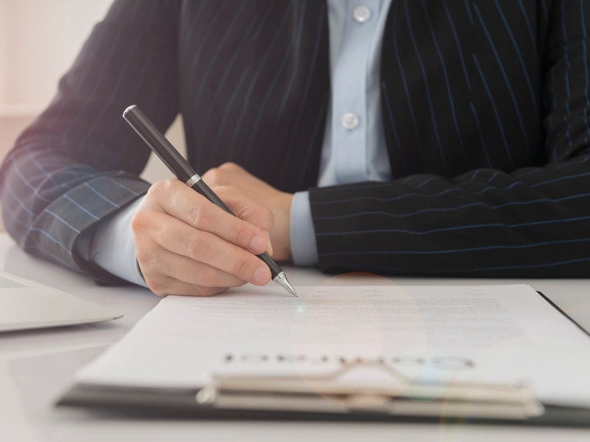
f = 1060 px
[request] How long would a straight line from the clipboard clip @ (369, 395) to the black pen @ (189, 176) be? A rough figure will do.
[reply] 199mm
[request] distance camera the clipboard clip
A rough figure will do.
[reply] 369mm
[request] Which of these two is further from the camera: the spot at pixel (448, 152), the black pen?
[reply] the spot at pixel (448, 152)
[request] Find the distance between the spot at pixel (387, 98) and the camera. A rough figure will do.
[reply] 742mm
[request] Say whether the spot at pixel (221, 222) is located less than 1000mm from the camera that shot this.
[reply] yes
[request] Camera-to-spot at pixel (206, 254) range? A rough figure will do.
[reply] 506mm
